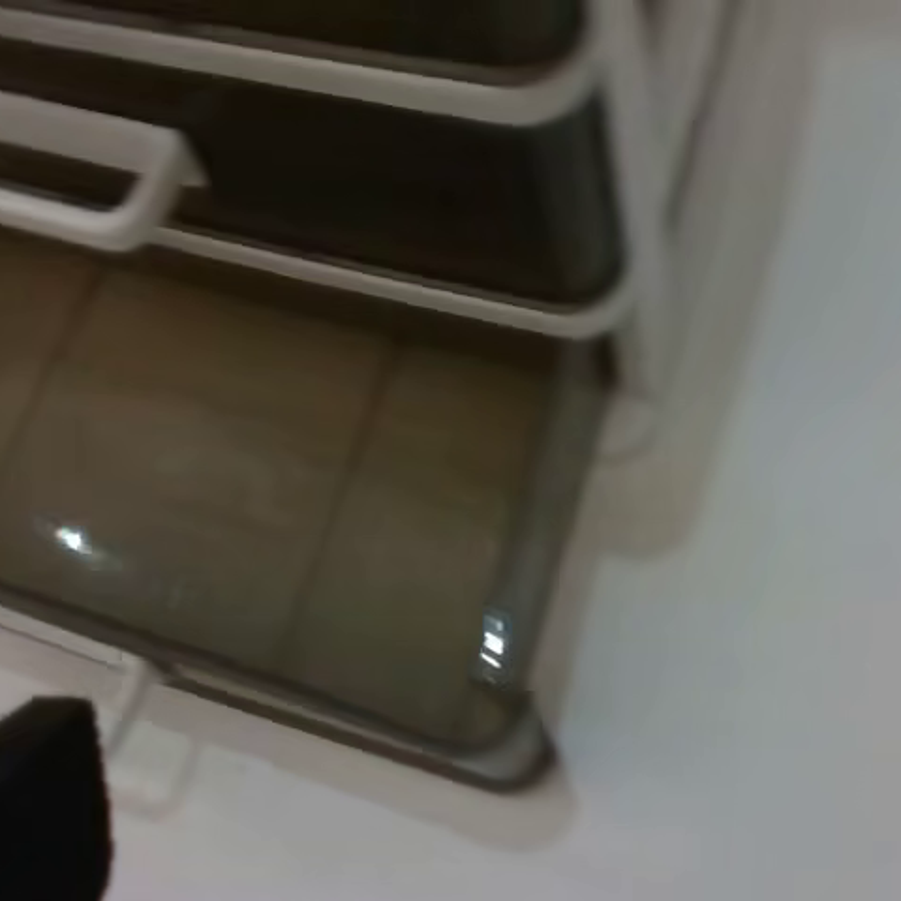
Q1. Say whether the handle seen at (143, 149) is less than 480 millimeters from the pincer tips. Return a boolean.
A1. true

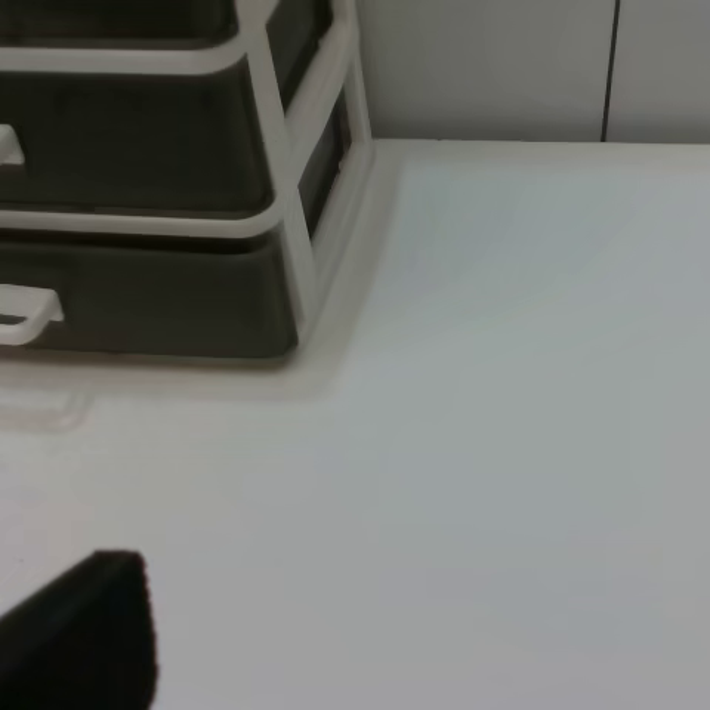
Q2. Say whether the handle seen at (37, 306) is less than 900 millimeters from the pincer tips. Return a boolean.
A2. true

